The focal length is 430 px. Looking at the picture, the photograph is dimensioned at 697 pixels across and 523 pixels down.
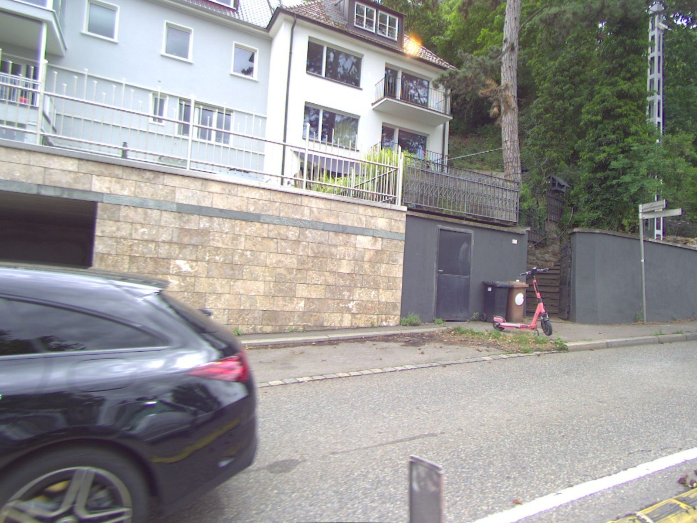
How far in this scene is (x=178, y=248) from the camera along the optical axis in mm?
7149

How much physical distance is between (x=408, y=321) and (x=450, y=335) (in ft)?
3.95

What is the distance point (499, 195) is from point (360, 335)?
17.6 ft

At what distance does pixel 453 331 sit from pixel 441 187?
3272 millimetres

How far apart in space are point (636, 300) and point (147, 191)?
11344 mm

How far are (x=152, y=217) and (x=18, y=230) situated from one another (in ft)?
27.6

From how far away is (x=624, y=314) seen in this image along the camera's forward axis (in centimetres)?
1061

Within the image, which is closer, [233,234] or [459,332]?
[233,234]

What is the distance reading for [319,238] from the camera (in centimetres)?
826

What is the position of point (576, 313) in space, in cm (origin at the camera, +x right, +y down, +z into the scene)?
(544, 118, 1022)

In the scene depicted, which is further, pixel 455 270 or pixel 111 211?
pixel 455 270

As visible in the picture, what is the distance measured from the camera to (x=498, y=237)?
1041 cm

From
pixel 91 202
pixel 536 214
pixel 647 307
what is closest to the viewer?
pixel 91 202

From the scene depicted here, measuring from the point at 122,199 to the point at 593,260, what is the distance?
10.2 meters

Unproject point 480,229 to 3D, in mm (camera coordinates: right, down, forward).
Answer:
(3136, -718, 10226)

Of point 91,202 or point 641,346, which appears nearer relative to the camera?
point 91,202

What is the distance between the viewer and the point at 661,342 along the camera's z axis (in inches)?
325

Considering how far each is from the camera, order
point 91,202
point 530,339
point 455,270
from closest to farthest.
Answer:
point 91,202 → point 530,339 → point 455,270

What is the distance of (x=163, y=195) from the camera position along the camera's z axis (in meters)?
7.02

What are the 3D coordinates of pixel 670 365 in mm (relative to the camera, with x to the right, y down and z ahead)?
(4852, 1496, 6483)

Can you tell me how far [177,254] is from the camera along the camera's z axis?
712cm

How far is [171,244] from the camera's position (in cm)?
711

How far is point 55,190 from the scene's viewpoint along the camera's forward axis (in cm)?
637
